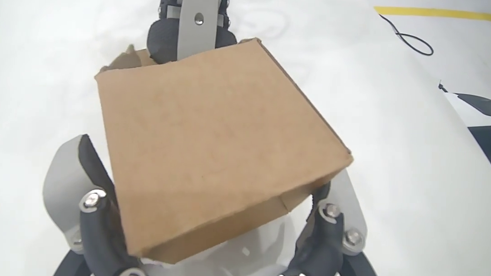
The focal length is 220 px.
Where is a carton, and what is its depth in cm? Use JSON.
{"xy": [219, 134], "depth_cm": 8.6}
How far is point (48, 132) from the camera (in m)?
0.176
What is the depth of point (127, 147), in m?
0.083
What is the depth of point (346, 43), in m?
0.248
